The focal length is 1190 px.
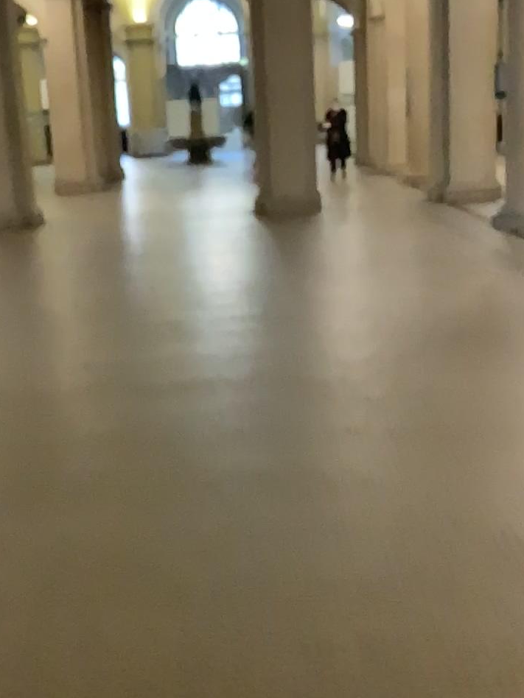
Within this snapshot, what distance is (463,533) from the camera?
4244mm

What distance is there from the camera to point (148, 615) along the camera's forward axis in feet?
12.0

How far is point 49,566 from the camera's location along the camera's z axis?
4.09m

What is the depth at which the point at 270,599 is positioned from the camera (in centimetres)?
375
